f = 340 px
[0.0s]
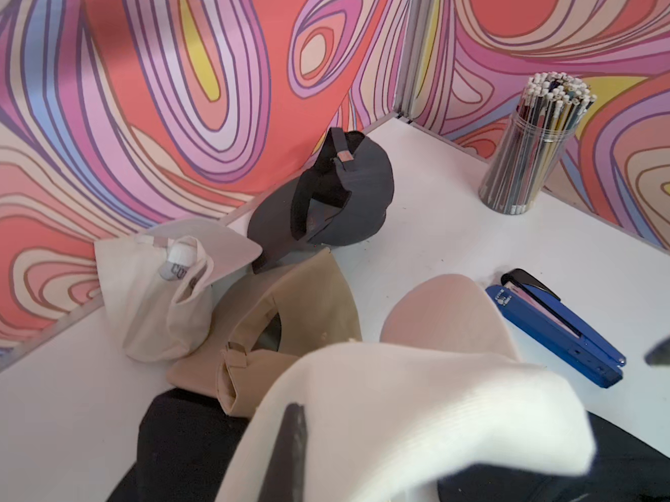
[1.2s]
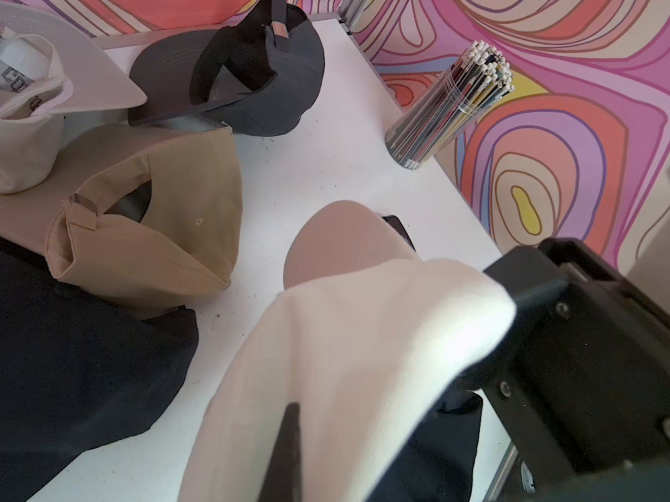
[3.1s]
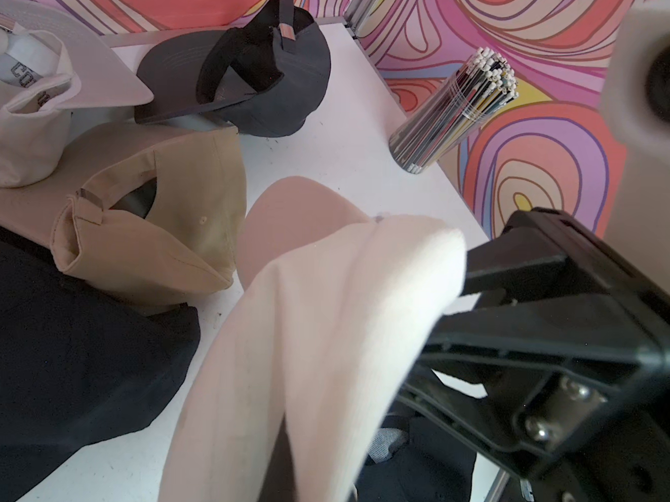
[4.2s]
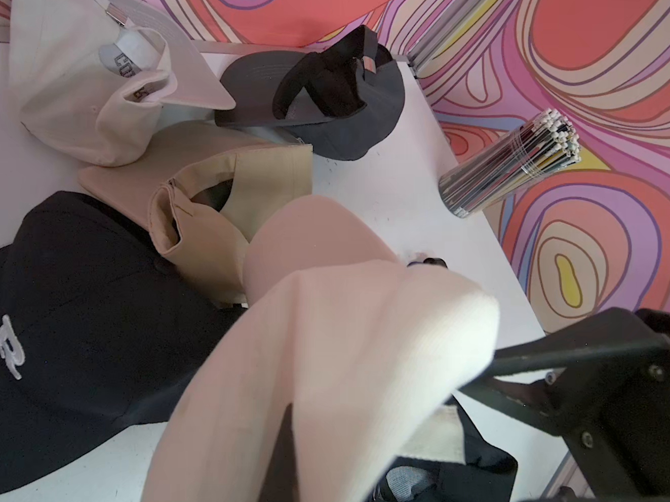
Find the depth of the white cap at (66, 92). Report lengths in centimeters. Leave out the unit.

30.2

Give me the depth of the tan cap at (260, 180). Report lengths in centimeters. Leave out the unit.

34.7

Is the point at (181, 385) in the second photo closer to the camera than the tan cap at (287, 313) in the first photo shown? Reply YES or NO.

YES.

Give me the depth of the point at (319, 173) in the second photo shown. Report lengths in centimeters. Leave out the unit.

50.5

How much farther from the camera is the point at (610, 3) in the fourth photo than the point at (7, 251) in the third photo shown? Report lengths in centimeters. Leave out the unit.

33.4

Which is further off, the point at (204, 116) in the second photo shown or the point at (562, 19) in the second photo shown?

point at (562, 19) in the second photo shown

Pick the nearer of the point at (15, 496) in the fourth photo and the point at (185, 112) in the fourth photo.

point at (15, 496) in the fourth photo

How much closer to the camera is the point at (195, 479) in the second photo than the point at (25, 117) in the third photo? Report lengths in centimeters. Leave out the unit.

15.9

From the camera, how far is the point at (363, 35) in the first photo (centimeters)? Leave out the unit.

62.1

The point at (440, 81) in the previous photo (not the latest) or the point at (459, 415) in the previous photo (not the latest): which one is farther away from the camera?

point at (440, 81) in the previous photo (not the latest)

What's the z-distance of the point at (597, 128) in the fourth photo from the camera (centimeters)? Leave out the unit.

58.9

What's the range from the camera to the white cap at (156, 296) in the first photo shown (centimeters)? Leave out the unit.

45.3

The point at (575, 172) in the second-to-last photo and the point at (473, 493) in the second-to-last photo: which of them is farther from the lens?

point at (575, 172) in the second-to-last photo

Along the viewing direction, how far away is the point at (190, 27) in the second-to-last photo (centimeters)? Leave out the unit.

48.8

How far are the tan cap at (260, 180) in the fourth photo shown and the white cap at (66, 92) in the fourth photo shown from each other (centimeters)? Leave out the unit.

20.5

